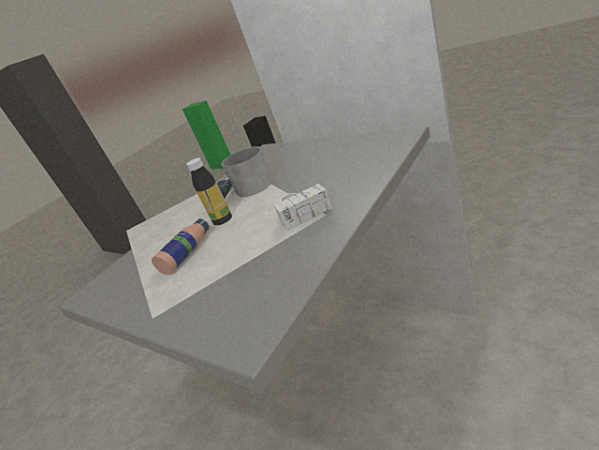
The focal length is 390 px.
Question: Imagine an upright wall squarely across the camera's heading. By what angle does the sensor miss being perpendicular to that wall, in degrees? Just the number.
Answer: 61

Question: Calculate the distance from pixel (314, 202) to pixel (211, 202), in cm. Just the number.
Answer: 22.5

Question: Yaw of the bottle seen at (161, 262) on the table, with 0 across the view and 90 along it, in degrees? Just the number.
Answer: 64

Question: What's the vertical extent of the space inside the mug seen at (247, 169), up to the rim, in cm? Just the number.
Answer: 7.3

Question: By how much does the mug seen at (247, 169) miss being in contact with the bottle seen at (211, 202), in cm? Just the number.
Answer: 6.7

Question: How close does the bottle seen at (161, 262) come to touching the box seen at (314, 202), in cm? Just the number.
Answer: 15.8

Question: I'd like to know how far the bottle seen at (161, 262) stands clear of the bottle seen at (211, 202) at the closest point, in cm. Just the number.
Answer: 2.7

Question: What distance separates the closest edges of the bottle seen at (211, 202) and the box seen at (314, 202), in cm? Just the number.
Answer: 14.4

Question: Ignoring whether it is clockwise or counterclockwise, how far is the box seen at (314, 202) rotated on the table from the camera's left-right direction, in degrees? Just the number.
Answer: 21

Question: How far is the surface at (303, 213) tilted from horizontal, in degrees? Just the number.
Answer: 90

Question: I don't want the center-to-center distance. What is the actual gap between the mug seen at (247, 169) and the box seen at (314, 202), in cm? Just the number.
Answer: 18.2

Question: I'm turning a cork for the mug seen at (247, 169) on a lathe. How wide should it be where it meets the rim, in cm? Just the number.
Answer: 9.2

